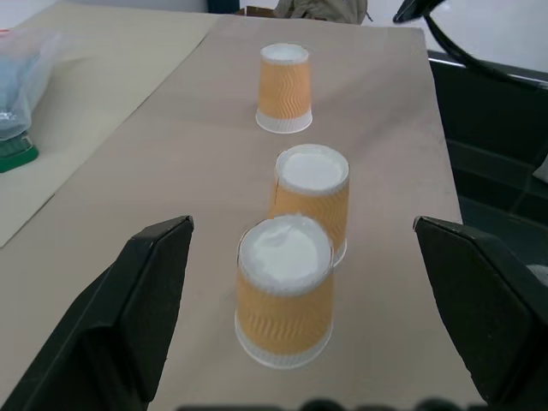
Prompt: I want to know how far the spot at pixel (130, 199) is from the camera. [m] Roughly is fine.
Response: 0.33

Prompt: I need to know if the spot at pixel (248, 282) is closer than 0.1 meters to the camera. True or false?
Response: false

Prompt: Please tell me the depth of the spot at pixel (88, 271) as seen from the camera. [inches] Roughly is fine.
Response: 11

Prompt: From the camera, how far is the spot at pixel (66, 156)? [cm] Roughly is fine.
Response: 38

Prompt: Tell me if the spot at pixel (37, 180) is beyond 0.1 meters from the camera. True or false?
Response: true

